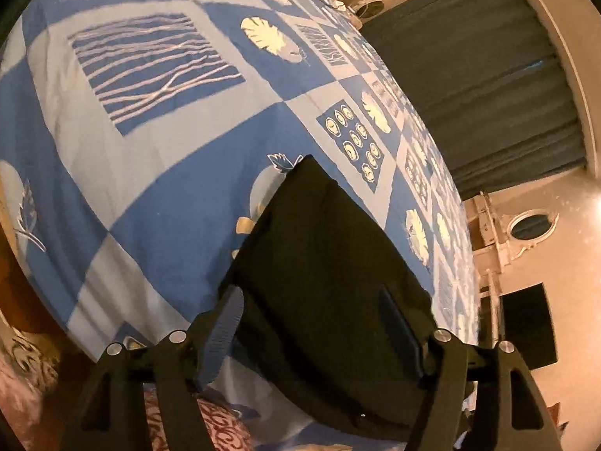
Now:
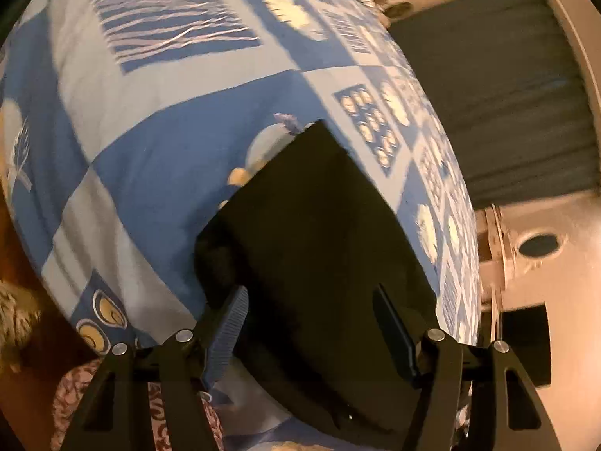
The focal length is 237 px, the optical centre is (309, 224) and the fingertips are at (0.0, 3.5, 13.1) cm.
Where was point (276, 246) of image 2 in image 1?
[285, 285]
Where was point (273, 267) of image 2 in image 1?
[285, 304]
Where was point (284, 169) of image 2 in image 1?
[283, 214]
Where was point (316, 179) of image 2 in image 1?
[311, 216]
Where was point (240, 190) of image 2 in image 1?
[248, 238]
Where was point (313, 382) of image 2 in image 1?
[326, 392]
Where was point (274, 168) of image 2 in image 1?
[275, 212]
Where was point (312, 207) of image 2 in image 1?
[310, 244]
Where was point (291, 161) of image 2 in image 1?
[287, 204]
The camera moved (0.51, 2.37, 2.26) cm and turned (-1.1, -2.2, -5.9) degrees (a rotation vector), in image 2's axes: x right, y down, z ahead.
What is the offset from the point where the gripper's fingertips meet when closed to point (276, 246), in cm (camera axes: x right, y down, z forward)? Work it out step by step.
Same point in image 1: (285, 285)
Lens distortion: small
With the camera's turn undone = (285, 285) rotated by (1.1, 2.2, 5.9) degrees = (288, 278)
Disparity in y = 278 - 246 = 32 px
Pixels from centre = 278 - 224 = 54 px
Depth = (focal length * move down - pixels from centre * move ahead) / disparity = (237 * 2.37 - 54 * 2.26) / 32 = (561.69 - 122.04) / 32 = 439.65 / 32 = 13.7 cm
Right of the camera = (x - centre x) * depth / focal length = (276 - 309) * 13.7 / 237 = -1.9 cm
Down from the camera = (y - centre y) * depth / focal length = (246 - 224) * 13.7 / 237 = 1.3 cm
Offset = (right, down, depth) - fingertips = (-1.9, 1.3, 13.7) - (0.0, 3.5, 13.1) = (-1.9, -2.2, 0.6) cm
Would closing now pinch that exact spot? no
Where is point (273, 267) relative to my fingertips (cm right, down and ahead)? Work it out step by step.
Same point in image 1: (285, 304)
Lens distortion: too large to triangulate
Depth ≈ 13.6 cm
Right of the camera = (x - centre x) * depth / focal length = (273 - 309) * 13.6 / 237 = -2.1 cm
Down from the camera = (y - centre y) * depth / focal length = (267 - 224) * 13.6 / 237 = 2.5 cm
Offset = (right, down, depth) - fingertips = (-2.1, 2.5, 13.6) - (0.0, 3.5, 13.1) = (-2.1, -1.0, 0.5) cm
Would closing now pinch that exact spot? maybe
